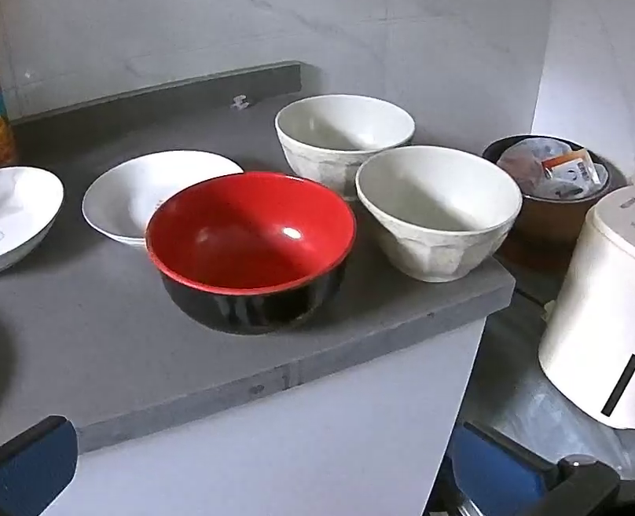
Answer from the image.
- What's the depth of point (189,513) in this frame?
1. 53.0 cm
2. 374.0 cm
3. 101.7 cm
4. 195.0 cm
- 1. 53.0 cm
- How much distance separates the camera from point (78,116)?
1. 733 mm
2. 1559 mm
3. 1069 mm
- 1. 733 mm
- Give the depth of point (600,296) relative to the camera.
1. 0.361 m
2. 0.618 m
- 2. 0.618 m
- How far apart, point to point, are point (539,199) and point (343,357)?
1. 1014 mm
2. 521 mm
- 2. 521 mm
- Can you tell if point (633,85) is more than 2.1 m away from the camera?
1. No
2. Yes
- 1. No
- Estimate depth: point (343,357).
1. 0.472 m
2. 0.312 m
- 1. 0.472 m
